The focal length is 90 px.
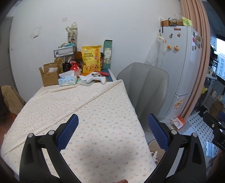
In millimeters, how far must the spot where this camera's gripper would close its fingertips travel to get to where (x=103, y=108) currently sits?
295

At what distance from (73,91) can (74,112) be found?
0.673ft

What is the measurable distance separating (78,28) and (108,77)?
0.72 m

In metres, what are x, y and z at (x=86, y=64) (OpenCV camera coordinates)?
(-0.272, -0.262, 0.830)

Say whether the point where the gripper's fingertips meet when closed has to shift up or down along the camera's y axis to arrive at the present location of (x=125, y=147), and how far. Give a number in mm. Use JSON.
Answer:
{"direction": "down", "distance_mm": 158}

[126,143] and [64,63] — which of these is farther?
[64,63]

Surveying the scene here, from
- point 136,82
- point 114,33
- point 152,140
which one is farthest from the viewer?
point 114,33

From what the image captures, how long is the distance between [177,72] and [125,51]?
0.71 metres

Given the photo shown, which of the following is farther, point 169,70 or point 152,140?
point 169,70

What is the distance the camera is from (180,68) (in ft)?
2.45

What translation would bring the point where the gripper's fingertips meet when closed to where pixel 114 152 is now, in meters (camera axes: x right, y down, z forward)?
(0.008, 0.166, 0.096)

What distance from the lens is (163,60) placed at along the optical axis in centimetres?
101.0

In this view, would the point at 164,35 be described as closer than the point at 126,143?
No

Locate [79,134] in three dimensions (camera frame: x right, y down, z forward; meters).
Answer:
(-0.122, 0.166, 0.276)

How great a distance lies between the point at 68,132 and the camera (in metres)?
0.08

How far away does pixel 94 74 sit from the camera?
0.69m

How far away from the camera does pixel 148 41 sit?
100.2cm

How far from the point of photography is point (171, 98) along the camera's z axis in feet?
3.13

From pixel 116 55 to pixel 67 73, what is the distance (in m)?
0.68

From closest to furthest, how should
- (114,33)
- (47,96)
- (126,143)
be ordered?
(126,143) < (47,96) < (114,33)

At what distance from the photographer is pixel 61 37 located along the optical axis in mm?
787

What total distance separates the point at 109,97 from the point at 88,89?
0.17 meters

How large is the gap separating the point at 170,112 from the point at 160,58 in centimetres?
76.5

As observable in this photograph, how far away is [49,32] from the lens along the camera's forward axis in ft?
2.31

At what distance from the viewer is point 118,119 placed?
0.36m

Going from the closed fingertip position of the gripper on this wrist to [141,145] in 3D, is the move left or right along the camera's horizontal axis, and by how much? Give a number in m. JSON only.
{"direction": "right", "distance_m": 0.103}

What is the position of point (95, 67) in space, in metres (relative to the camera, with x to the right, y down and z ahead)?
(-0.170, -0.239, 0.863)
